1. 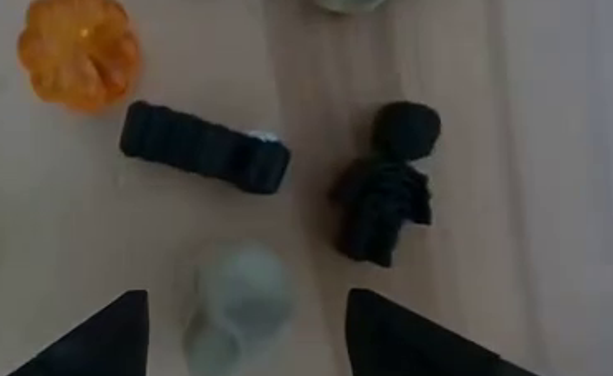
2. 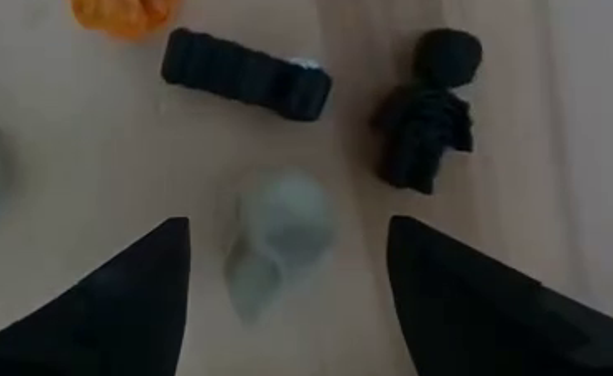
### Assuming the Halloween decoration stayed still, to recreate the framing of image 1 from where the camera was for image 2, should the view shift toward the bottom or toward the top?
Toward the top

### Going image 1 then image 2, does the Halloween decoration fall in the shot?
No

